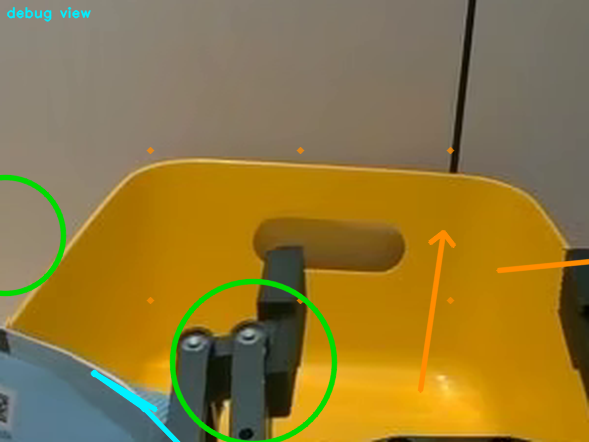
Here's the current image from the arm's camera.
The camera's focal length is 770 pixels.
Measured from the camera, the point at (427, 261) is 41.6 cm away.
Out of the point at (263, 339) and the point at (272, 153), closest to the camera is the point at (263, 339).
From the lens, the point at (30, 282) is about 44.1 cm away.
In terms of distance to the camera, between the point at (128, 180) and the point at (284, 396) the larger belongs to the point at (128, 180).
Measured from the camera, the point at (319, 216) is 40.5 cm away.
